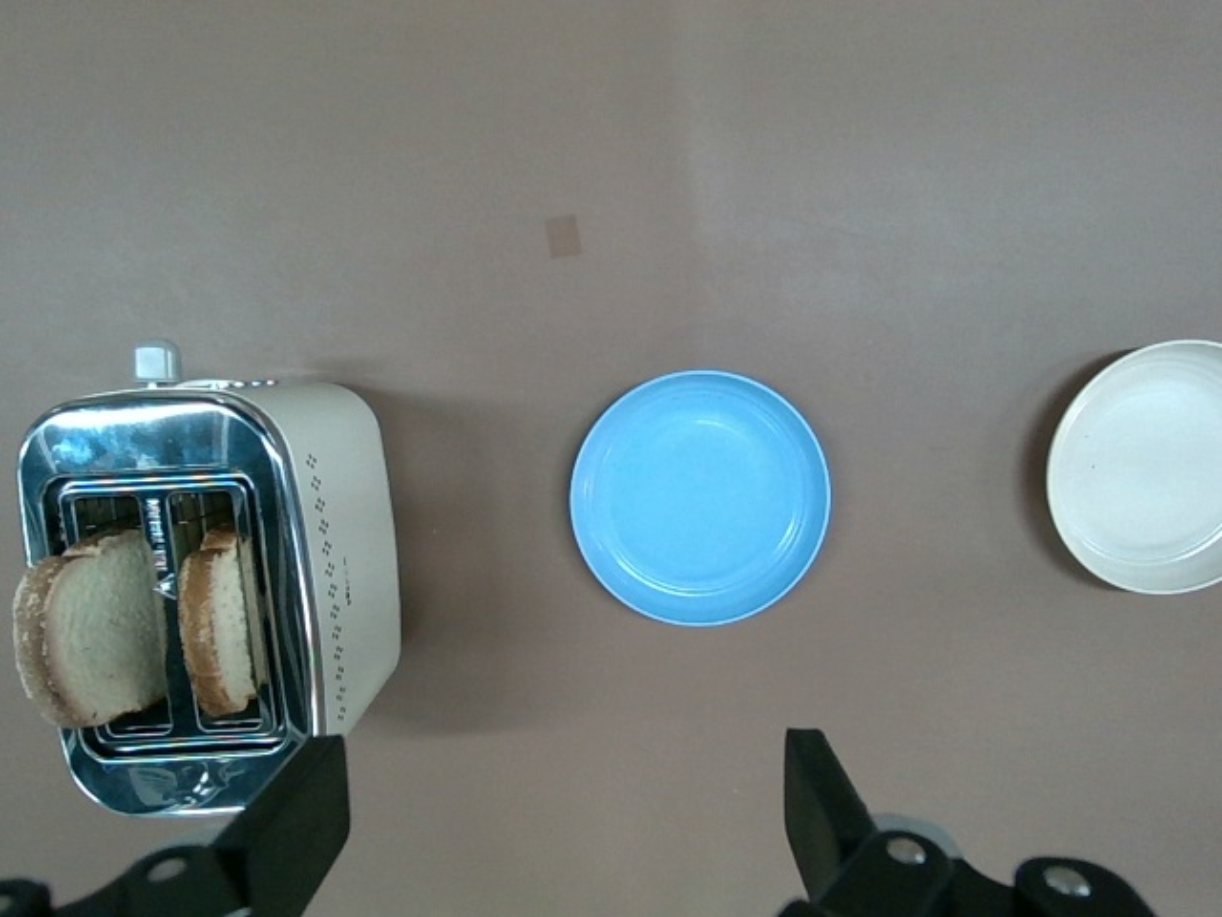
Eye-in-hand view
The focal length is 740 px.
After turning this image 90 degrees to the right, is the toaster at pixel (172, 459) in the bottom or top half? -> Top.
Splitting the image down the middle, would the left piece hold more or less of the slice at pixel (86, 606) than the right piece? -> More.
